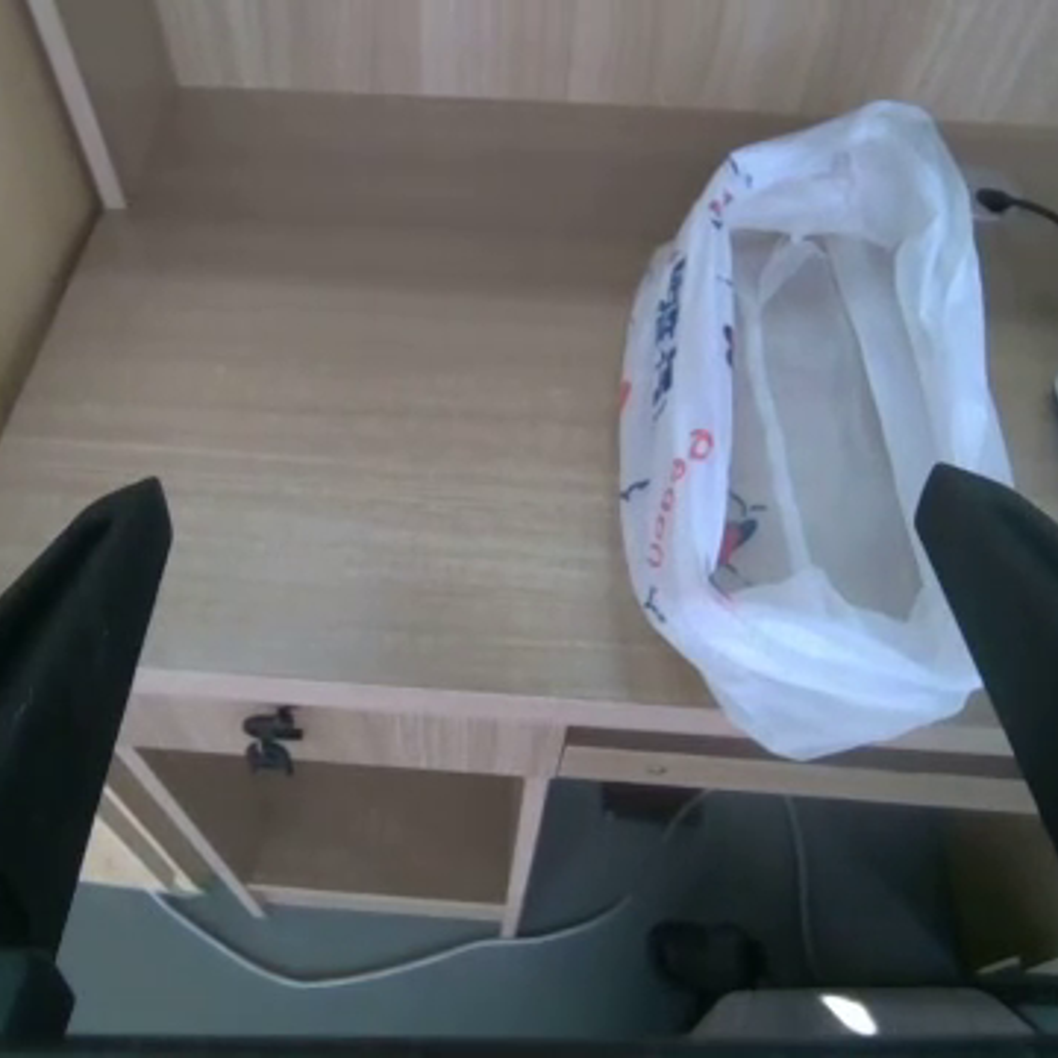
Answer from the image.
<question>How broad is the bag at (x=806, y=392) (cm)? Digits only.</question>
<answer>16.7</answer>
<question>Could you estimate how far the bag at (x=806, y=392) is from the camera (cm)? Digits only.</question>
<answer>55.0</answer>
